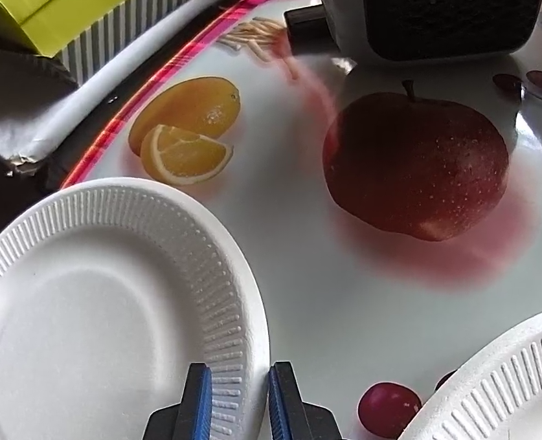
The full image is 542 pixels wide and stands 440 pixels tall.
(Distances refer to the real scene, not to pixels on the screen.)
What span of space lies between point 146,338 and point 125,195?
0.209 ft

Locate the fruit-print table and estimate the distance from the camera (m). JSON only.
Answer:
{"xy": [366, 312], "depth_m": 0.132}

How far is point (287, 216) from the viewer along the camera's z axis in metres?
0.159

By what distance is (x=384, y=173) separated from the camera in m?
0.160

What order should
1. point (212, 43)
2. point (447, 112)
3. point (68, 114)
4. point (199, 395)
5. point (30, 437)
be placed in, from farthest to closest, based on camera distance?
1. point (68, 114)
2. point (212, 43)
3. point (447, 112)
4. point (30, 437)
5. point (199, 395)

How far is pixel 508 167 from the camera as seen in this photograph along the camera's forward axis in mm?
148

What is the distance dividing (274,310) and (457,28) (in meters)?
0.150

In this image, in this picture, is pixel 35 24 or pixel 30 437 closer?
pixel 30 437

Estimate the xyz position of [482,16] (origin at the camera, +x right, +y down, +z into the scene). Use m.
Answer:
(0.097, -0.096, 0.147)

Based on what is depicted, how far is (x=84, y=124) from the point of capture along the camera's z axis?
0.298m

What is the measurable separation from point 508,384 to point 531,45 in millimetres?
198

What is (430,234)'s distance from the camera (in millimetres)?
141

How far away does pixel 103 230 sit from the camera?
167 mm

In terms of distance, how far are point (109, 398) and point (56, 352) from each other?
36 millimetres

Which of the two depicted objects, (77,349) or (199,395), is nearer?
(199,395)

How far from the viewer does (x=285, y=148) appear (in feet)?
0.586

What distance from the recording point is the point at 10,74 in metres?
0.368

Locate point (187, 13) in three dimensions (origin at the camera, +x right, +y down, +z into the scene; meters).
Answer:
(-0.071, -0.191, 0.324)
